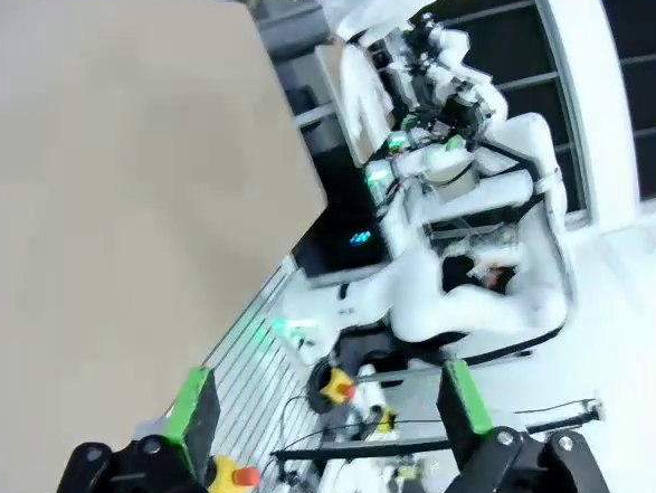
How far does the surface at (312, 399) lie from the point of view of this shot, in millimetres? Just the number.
1056
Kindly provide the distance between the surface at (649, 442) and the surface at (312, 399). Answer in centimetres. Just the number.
202.1
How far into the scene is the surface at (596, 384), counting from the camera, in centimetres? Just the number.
215.1
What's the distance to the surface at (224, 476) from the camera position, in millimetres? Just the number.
627
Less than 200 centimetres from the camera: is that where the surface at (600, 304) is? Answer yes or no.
no
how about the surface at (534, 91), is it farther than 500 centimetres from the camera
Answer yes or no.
no
